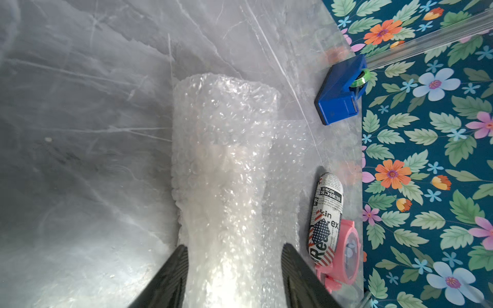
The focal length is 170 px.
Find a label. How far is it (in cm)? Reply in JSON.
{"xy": [327, 200], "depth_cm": 31.9}
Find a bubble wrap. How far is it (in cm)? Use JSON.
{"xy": [225, 112], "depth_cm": 13.8}
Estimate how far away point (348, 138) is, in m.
0.484
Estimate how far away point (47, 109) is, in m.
0.115
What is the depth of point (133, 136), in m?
0.146
